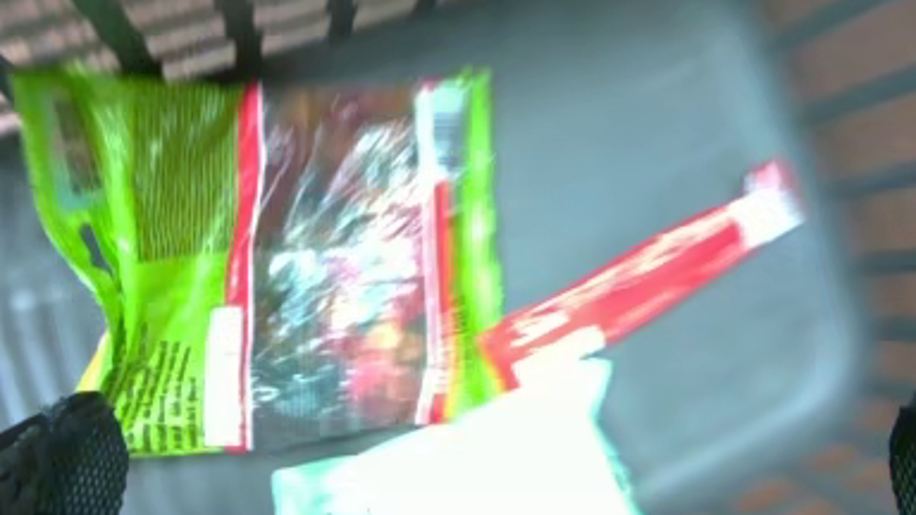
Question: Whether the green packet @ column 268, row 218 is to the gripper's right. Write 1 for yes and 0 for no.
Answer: 0

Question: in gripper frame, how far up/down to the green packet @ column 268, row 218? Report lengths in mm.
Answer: Down: 84 millimeters

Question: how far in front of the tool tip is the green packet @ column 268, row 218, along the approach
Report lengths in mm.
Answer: Approx. 196 millimeters

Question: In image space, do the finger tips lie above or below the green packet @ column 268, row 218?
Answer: Below

